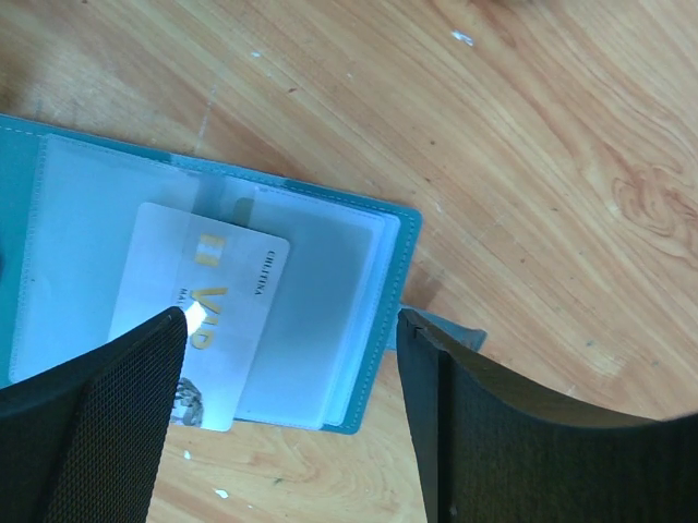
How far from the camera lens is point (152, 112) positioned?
0.16m

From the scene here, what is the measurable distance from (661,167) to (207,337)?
0.712 ft

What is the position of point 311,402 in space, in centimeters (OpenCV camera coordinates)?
(-1.6, 6.1, 20.1)

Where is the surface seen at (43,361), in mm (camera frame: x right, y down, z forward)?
(-114, 37, 165)

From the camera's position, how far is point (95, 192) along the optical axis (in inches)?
5.99

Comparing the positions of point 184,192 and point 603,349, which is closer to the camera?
point 184,192

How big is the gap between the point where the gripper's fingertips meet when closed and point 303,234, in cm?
4.1

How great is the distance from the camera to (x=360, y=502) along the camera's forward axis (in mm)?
231

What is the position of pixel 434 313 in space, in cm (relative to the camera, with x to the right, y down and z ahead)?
(3.8, 2.3, 21.4)

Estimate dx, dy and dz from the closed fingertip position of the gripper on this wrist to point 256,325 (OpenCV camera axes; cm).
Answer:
(-1.7, 0.6, 3.1)

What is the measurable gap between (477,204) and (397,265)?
0.147ft

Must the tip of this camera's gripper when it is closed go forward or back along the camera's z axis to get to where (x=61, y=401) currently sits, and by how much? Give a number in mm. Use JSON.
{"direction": "back", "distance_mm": 76}

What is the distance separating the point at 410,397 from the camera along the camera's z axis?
128 mm

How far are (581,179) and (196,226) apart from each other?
0.17 m

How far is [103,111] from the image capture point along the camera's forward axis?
15.5 centimetres

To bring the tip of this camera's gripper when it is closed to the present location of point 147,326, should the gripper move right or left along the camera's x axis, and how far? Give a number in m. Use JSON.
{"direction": "left", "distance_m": 0.034}

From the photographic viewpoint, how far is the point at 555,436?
0.06 metres

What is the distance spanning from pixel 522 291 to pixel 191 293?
14.9cm

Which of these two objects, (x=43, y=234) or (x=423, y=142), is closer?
(x=43, y=234)

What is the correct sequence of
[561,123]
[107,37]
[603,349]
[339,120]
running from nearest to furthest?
1. [107,37]
2. [339,120]
3. [561,123]
4. [603,349]

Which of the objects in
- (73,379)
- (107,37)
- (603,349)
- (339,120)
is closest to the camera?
(73,379)

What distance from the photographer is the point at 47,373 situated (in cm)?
8.8

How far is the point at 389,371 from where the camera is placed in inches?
8.48

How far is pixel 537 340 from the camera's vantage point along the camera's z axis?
23.5cm

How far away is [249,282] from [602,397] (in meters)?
0.20

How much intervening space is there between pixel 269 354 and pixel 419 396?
84 millimetres

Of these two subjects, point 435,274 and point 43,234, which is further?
point 435,274
